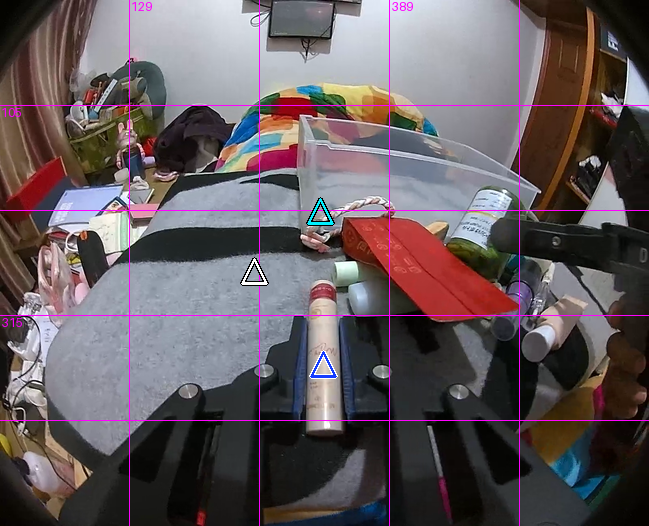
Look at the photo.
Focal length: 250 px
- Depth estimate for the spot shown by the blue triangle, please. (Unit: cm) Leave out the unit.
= 9.4
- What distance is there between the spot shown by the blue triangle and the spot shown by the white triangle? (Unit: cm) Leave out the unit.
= 8.5
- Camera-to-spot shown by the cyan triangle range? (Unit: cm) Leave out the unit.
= 18.5
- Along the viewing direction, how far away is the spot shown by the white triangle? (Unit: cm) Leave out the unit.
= 15.8
